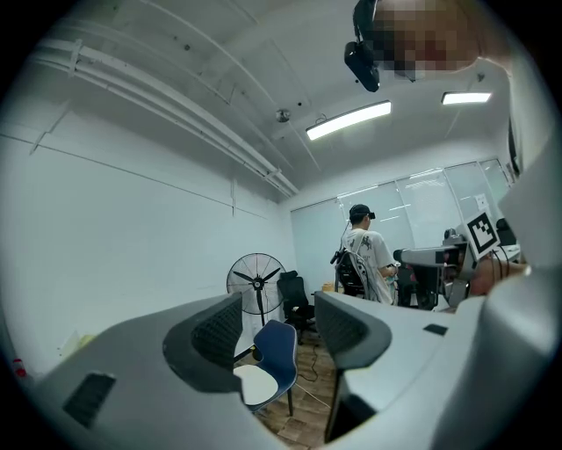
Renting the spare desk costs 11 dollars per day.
Q: Where along the depth axis is the chair near (x=277, y=347), counting from the camera?
A: It's 2.7 feet away.
Q: Find the distance between the spot at pixel (x=306, y=165) and the camera.
A: The depth is 9.9 feet.
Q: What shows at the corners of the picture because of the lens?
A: The corners are darkened to black by the wide, fisheye-style view.
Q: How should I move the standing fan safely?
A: Switch it off and unplug it, then lift it by its stand and keep your fingers away from the blades.
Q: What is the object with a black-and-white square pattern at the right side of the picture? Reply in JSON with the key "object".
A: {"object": "fiducial marker"}
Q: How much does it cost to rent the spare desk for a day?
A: It costs 11 dollars per day.
Q: Is it more than 10 feet from the camera to the spot at pixel (x=239, y=281)? True or false?
A: False.
